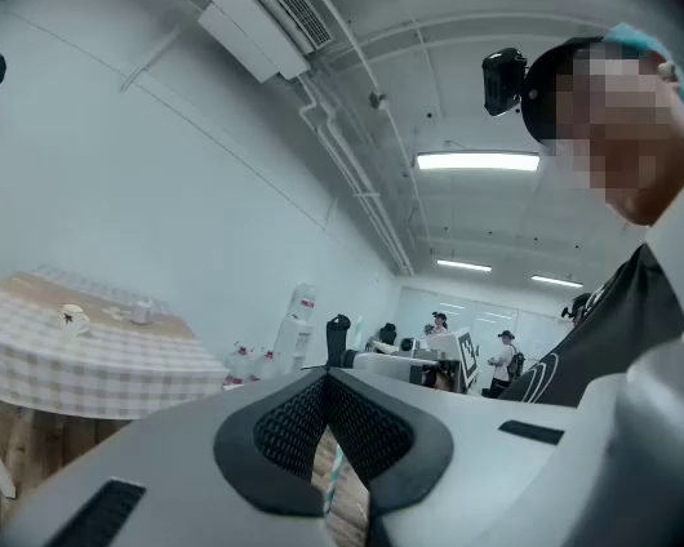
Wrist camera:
* **the spot at pixel column 445, row 339 depth value:** 0.22 m
* **the spot at pixel column 496, row 294 observed depth:** 4.30 m
* **distance camera to the spot at pixel column 196, row 306:** 1.38 m
* **range to the spot at pixel column 387, row 274:** 4.97 m
* **range to the spot at pixel column 300, row 293:** 2.31 m
* **more distant of the spot at pixel column 191, row 185 / the spot at pixel column 271, row 102:** The spot at pixel column 271, row 102
* **the spot at pixel column 387, row 274 to the spot at pixel column 496, row 294 dist:** 2.88 m
* **point-to-point distance the spot at pixel column 196, row 306–the spot at pixel column 445, row 339:** 1.79 m
